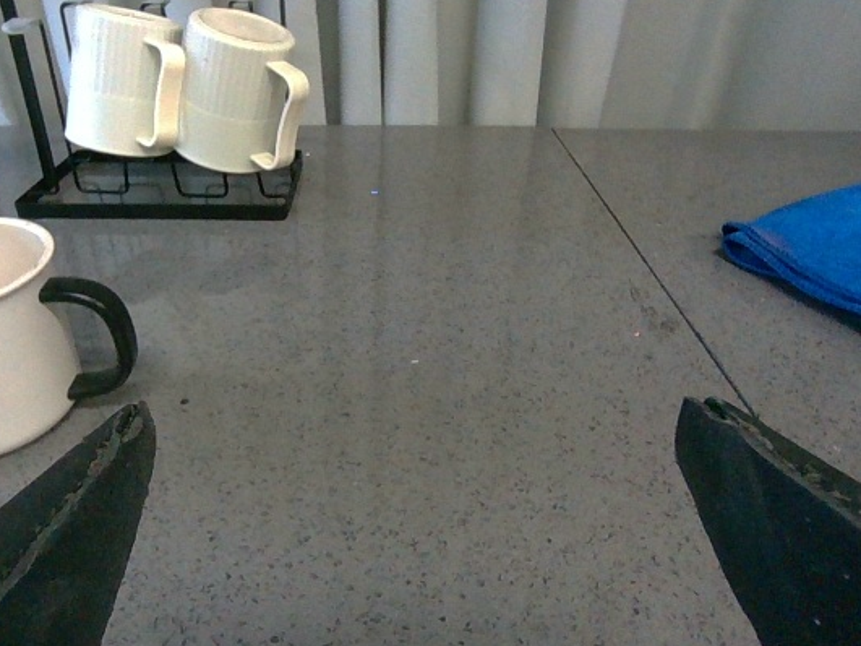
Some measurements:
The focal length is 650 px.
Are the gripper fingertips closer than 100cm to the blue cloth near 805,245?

Yes

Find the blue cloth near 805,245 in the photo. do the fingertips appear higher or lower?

Lower

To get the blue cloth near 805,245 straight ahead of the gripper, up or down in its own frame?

down

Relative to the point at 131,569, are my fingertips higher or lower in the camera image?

Higher

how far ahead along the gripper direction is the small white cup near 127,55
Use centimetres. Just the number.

35.6

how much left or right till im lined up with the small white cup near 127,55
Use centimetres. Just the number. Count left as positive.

+15.0

